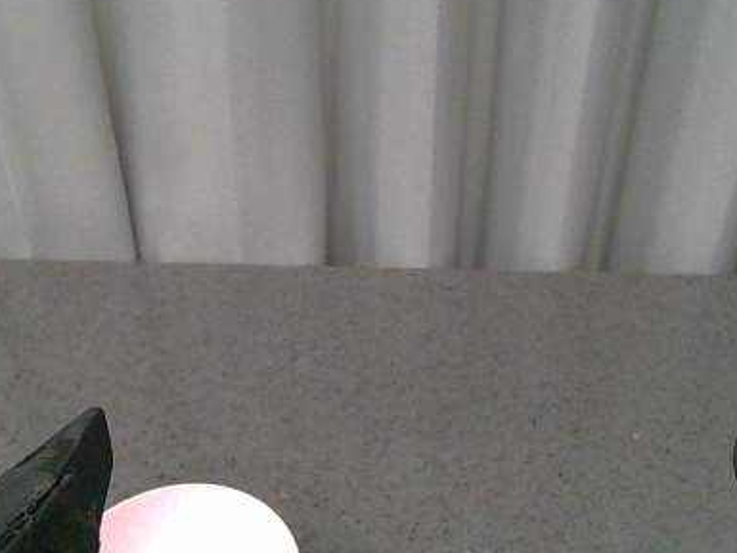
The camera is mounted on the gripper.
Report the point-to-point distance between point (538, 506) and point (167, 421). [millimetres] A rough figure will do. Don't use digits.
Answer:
two hundred forty-six millimetres
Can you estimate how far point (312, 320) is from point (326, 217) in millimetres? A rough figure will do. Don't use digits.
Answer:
one hundred twenty-two millimetres
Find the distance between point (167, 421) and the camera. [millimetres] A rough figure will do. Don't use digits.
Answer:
five hundred fourteen millimetres
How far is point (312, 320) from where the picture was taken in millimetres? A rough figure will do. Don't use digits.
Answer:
six hundred twelve millimetres
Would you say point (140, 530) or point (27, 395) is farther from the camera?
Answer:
point (27, 395)
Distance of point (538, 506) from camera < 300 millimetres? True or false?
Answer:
false
